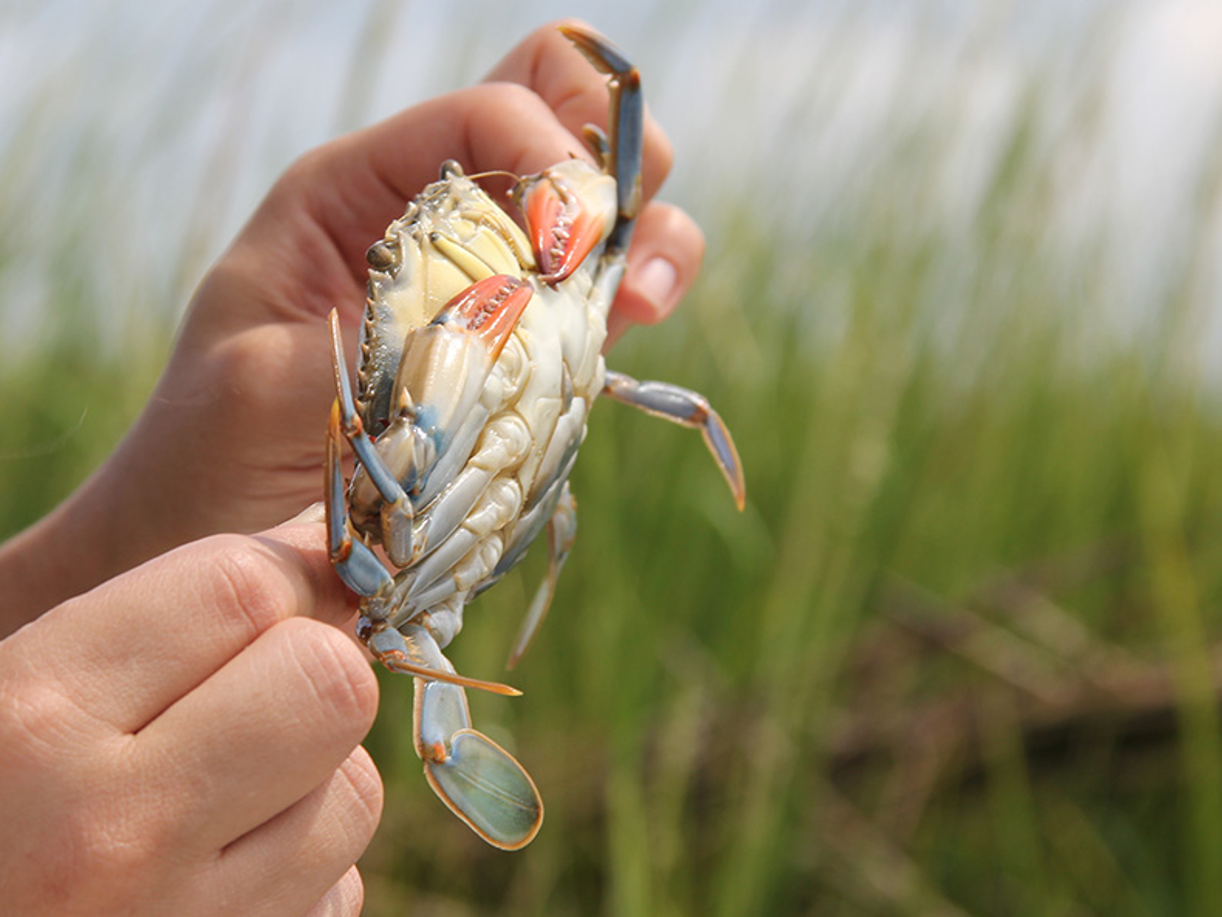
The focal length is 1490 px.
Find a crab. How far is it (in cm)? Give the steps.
Pixel: (486, 426)
Opposite edges: (435, 789), (565, 28)
Apparent size = √((565 − 435)² + (789 − 28)²) = 772 px
Physical size ≈ 13.0 cm
Depth = focal length × physical size / apparent size = 1490 × 13.0 / 772 = 25.1 cm
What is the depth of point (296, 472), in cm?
34.4
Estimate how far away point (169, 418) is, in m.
0.347
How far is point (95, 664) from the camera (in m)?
0.224
